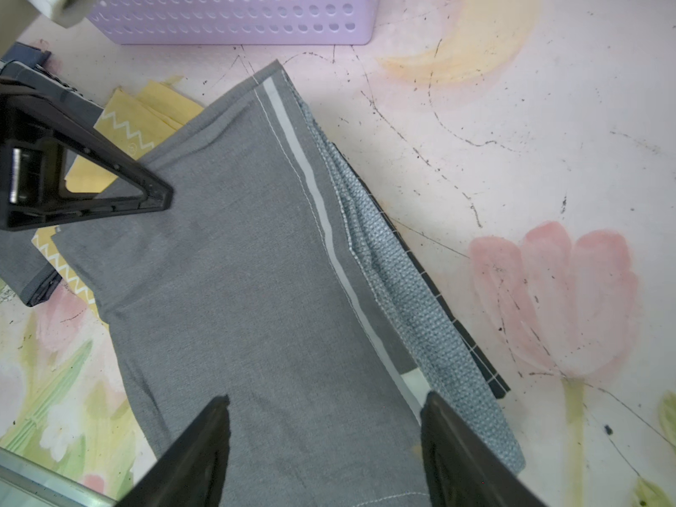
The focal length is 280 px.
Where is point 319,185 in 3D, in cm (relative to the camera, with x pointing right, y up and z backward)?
(-1.3, 4.3, -19.3)

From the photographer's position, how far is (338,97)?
267 millimetres

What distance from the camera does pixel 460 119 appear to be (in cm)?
24.5

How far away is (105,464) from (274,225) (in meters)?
0.242

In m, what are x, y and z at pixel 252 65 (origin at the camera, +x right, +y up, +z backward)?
(-0.091, 0.185, -0.292)

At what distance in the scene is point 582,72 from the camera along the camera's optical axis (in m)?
0.238

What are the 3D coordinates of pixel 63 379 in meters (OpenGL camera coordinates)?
(-0.259, -0.110, -0.253)

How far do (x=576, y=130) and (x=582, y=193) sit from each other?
48 mm

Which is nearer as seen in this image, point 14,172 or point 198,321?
point 14,172

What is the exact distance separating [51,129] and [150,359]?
0.534 feet

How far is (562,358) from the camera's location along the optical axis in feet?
0.658

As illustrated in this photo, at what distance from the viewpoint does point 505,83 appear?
0.805 feet

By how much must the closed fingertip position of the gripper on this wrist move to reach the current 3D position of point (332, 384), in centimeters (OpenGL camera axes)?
(0.0, -3.4, -9.9)

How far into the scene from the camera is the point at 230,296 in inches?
8.09

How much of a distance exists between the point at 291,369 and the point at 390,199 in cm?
14.6

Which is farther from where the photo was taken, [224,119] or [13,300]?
[13,300]

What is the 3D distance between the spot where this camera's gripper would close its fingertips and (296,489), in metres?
0.137

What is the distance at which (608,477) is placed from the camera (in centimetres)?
18.5

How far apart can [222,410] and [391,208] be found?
0.619ft

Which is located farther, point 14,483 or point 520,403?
point 14,483

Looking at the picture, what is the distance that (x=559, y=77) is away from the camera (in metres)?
0.240

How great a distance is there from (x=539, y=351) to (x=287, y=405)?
0.578 ft

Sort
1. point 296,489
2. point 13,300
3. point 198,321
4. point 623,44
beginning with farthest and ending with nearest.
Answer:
point 13,300, point 623,44, point 198,321, point 296,489

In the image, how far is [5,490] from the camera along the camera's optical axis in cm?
24.1

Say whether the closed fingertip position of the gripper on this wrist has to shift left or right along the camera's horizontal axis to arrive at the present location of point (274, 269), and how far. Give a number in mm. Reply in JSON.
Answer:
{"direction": "left", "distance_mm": 41}

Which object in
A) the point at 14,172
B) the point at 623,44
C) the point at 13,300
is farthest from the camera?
the point at 13,300

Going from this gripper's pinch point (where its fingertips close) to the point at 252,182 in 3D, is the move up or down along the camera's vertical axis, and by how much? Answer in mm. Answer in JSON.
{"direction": "up", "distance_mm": 98}
